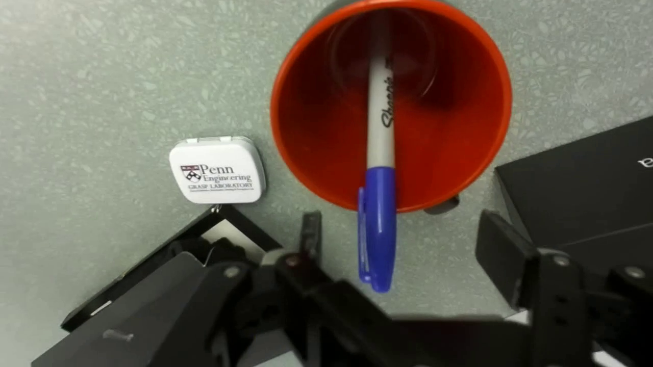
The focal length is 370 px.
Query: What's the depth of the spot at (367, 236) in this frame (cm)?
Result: The distance from the camera to the spot at (367, 236) is 15.4 cm.
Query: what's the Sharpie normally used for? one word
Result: Writing
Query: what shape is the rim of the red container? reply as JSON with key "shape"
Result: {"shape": "round"}
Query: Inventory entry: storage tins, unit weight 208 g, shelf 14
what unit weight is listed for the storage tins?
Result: The listed unit weight is 208 g.
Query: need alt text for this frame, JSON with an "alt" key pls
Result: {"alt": "Wrist-camera view of a blue-capped Sharpie lying across a red container, with a small white Penn Engineering tin and black boxes nearby"}
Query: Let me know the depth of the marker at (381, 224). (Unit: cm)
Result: The depth of the marker at (381, 224) is 15.0 cm.
